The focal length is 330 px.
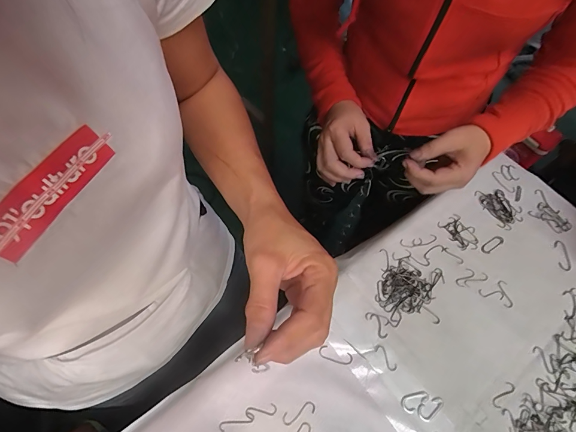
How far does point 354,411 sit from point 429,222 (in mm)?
299

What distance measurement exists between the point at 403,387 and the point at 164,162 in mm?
393

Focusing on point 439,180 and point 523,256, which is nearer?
point 439,180

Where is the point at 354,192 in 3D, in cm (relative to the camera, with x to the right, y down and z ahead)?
(14.4, -5.0, 72.4)

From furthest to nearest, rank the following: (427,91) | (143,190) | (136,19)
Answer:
(427,91) → (143,190) → (136,19)

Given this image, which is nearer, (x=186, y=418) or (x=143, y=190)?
(x=143, y=190)

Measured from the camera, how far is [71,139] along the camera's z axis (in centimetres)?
18.3

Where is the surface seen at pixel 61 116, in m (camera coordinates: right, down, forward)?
(-0.117, -0.052, 0.173)

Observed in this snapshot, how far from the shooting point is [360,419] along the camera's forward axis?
0.403 metres

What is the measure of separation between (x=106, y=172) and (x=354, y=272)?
36.8cm

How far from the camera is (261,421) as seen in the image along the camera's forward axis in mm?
397

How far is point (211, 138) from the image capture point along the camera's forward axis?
1.059 ft

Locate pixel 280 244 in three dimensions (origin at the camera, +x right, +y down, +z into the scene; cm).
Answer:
(-0.5, 2.0, 23.7)

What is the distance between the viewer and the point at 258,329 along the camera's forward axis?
0.209 meters

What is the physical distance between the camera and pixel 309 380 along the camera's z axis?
1.374 ft

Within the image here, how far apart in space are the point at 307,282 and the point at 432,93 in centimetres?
38.1

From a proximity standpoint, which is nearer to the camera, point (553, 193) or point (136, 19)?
point (136, 19)

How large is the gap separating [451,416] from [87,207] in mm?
455

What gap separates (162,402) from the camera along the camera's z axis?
405 millimetres

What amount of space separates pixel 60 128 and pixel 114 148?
31mm

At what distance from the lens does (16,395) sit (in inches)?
13.70

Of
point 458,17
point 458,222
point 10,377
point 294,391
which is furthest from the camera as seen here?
point 458,222

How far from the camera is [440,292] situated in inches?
18.91
